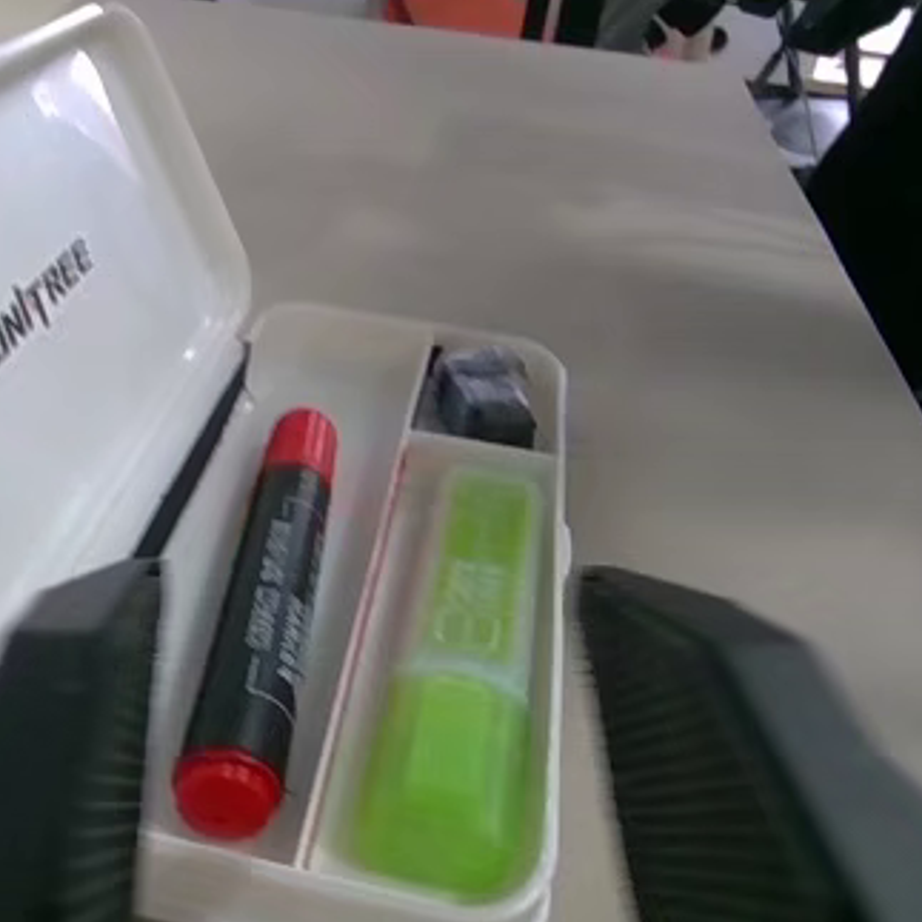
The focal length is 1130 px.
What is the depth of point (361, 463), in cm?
28.1
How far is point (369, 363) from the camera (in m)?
0.319
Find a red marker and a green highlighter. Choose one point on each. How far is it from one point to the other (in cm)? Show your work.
Red marker: pixel (229, 769), depth ≈ 17.7 cm
Green highlighter: pixel (441, 814), depth ≈ 17.6 cm
Difference across the image ≈ 3.4 cm
Depth difference = 17.7 - 17.6 = 0.1 cm
Straight-line distance = √(difference across the image² + depth difference²) = √(3.4² + 0.1²) = 3.4 cm
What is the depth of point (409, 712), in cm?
19.3
